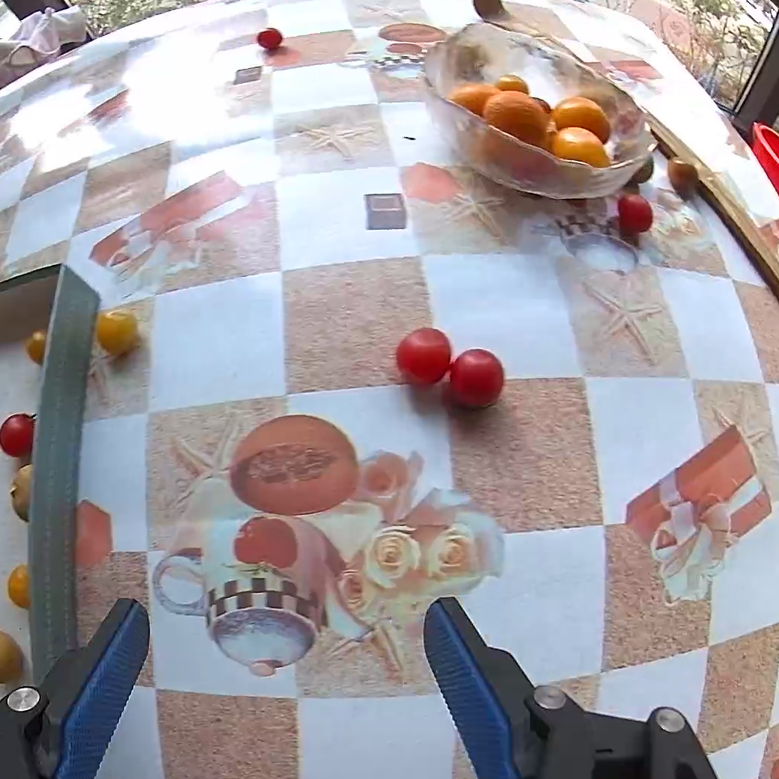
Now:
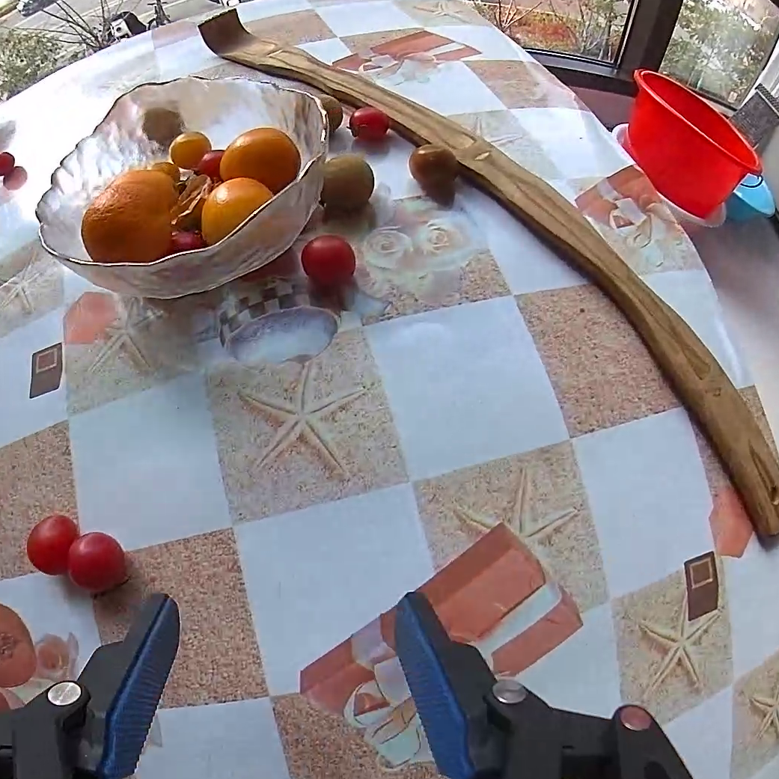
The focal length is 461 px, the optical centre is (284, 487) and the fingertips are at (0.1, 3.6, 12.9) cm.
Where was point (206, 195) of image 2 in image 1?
[556, 131]
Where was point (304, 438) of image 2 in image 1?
[628, 327]
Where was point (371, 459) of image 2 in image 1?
[668, 356]
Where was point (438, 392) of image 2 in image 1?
[700, 326]
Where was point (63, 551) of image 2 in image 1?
[443, 361]
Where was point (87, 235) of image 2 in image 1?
[504, 117]
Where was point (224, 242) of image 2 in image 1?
[608, 171]
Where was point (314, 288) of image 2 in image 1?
[620, 228]
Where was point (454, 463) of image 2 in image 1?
[711, 375]
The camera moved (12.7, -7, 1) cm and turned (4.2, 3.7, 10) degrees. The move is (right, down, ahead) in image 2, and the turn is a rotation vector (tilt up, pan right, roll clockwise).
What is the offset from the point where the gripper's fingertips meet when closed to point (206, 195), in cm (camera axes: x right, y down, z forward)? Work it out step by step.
In image 1: (556, 131)
Lens distortion: too large to triangulate
Depth by eye ≈ 16.1 cm
Right of the camera ≈ -3.2 cm
Down from the camera ≈ -12.1 cm
Offset = (right, down, depth) − fingertips = (-3.2, -12.1, 16.1) − (0.1, 3.6, 12.9) = (-3.3, -15.7, 3.2) cm
Between the fingers? no
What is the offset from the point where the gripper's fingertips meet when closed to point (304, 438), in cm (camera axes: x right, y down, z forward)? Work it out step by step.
In image 1: (628, 327)
Lens distortion: too large to triangulate
Depth by eye ≈ 16.6 cm
Right of the camera = (x − centre x) × depth ÷ focal length = (304 − 284) × 16.6 ÷ 461 = 0.7 cm
Down from the camera = (y − centre y) × depth ÷ focal length = (438 − 487) × 16.6 ÷ 461 = -1.8 cm
Offset = (right, down, depth) − fingertips = (0.7, -1.8, 16.6) − (0.1, 3.6, 12.9) = (0.6, -5.4, 3.7) cm
Between the fingers? no
